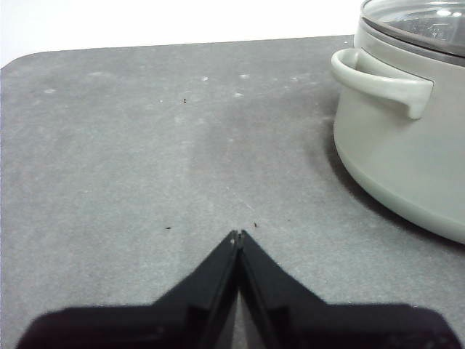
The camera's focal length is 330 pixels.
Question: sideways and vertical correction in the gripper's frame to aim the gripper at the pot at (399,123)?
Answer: 10.8 cm right, 2.7 cm up

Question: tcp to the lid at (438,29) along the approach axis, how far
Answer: 23.8 cm

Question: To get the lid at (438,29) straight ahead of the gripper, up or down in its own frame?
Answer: Up

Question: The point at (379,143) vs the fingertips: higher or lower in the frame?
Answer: Higher

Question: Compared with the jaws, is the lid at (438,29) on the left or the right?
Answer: Right

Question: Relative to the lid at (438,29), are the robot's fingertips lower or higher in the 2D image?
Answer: Lower

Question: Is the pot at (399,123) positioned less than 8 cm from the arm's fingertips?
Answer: No

